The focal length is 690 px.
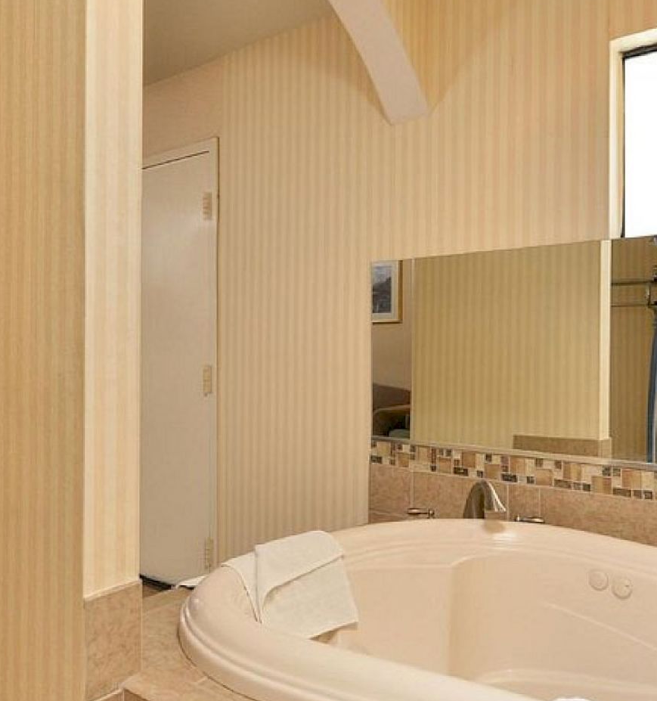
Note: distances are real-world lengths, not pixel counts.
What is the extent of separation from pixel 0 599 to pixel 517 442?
1495mm

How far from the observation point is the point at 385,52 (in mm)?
2163

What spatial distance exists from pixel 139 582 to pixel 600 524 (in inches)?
52.7

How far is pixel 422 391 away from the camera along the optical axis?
232cm

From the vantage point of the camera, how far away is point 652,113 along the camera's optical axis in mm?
1964

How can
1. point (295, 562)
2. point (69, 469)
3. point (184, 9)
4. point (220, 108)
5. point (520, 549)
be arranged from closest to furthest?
1. point (69, 469)
2. point (295, 562)
3. point (520, 549)
4. point (184, 9)
5. point (220, 108)

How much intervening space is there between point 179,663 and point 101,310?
0.65 m

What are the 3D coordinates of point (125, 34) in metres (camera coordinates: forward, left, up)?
(1.14, 0.35, 0.54)

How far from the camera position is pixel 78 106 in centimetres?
109

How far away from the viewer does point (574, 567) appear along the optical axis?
1.83 meters

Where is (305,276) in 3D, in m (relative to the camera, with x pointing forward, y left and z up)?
(2.61, 0.10, 0.28)

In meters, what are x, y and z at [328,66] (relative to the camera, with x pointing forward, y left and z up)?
(2.53, 0.01, 1.04)

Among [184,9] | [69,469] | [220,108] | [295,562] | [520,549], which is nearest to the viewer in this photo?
[69,469]

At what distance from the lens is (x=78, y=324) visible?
1086 mm

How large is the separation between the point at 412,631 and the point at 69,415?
3.73 feet

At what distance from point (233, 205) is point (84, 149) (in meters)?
1.79

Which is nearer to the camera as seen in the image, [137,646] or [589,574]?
[137,646]

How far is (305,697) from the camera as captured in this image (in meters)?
1.06

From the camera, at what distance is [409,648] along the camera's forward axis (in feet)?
5.92

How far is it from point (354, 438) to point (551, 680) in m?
0.94

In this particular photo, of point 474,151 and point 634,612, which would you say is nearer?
point 634,612

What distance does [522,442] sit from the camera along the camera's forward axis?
84.3 inches

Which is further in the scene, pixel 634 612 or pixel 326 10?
pixel 326 10
